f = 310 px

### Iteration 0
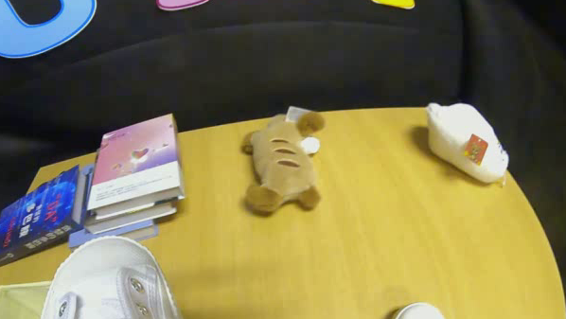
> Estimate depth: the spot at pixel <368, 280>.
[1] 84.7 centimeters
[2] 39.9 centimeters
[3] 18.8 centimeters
2

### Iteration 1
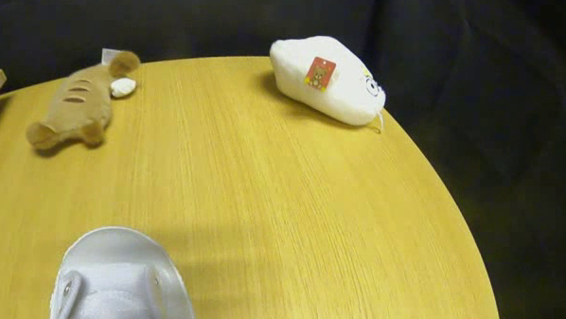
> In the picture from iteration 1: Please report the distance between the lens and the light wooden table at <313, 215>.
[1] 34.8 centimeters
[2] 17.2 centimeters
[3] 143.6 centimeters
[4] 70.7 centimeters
1
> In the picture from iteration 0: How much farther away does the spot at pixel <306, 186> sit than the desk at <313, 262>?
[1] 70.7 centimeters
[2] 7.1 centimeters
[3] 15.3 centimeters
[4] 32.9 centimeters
2

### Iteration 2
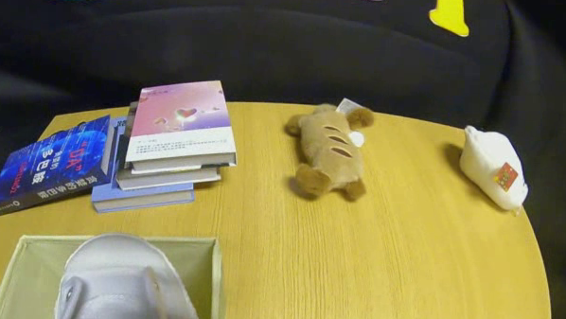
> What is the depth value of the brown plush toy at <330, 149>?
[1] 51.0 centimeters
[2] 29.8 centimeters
1
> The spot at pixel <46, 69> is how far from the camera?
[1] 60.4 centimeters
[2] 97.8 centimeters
1
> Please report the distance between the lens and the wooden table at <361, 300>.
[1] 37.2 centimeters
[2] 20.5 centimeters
1
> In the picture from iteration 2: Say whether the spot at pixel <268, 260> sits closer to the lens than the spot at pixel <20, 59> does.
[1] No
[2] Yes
2
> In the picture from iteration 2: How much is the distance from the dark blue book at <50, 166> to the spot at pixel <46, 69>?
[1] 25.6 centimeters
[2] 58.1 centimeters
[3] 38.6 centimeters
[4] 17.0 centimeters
3
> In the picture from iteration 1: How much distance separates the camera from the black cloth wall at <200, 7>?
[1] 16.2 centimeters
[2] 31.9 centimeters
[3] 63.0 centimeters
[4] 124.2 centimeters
3
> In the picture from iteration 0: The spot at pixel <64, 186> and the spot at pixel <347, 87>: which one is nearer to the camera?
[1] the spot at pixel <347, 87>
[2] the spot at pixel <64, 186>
2
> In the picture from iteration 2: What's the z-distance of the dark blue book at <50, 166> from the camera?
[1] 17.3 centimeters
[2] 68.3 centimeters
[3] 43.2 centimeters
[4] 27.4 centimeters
3
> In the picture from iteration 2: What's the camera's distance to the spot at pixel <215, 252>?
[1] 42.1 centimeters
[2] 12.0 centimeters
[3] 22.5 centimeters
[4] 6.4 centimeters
3
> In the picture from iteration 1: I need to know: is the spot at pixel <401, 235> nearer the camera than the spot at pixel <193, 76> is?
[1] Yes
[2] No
1
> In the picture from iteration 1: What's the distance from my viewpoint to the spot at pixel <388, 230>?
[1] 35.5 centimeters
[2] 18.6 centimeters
1
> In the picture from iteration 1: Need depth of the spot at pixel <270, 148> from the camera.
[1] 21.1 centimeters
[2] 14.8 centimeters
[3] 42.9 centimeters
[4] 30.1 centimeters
3
